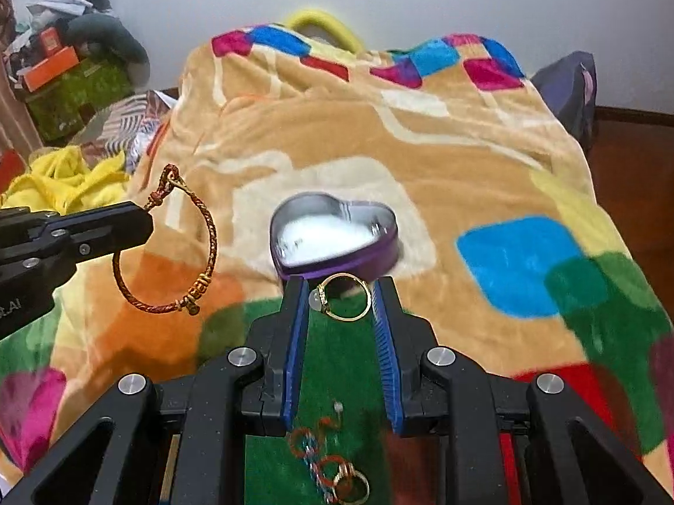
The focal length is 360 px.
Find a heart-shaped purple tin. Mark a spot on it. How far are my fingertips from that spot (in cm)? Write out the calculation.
Where the fingertips would meet: pixel (337, 299), depth ≈ 12.9 cm
Heart-shaped purple tin: pixel (318, 233), depth ≈ 28.8 cm
Forward = object depth - fingertip depth = 28.8 - 12.9 = 15.9 cm
Right of the fingertips ≈ -1.4 cm
Down from the fingertips ≈ -1.0 cm
Total distance = √(forward² + right² + down²) = √(15.9² + (-1.4)² + (-1.0)²) = 16.0 cm
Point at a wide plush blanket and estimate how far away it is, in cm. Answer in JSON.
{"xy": [522, 276], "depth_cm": 23.5}
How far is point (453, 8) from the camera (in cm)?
128.0
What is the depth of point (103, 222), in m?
0.132
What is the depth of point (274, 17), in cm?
142.3
